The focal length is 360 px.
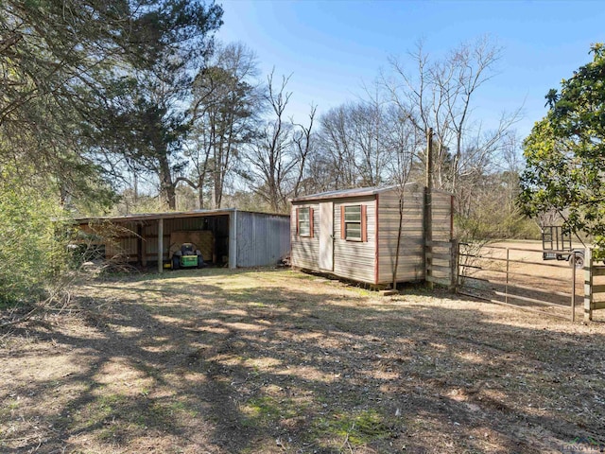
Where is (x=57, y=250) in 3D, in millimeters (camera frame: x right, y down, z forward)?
(-5054, 477, 7398)

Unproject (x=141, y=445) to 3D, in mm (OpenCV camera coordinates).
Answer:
(-1165, 1575, 2596)

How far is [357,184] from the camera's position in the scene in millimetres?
23391

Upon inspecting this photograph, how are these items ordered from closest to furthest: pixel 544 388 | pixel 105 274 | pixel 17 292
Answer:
pixel 544 388, pixel 17 292, pixel 105 274

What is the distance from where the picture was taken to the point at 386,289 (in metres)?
8.93

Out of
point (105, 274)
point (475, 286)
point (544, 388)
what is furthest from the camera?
point (105, 274)

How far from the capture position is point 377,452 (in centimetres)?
248

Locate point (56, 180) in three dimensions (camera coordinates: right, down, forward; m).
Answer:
(-4.28, -0.81, 6.23)

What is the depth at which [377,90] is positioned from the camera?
50.3 ft

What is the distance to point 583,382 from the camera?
3.70 m

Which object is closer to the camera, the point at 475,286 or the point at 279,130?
the point at 475,286

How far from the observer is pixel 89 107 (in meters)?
5.62

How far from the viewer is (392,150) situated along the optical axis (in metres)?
17.1

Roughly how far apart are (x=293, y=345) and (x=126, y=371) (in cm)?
205

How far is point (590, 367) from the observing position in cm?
409

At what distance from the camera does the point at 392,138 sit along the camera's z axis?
1928 cm

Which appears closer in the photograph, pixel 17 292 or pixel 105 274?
pixel 17 292

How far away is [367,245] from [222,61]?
16825mm

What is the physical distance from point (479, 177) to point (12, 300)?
52.8 feet

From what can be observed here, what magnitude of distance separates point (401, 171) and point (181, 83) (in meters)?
10.0

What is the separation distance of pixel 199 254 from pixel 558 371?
12.1 metres

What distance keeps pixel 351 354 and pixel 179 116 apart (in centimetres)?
568
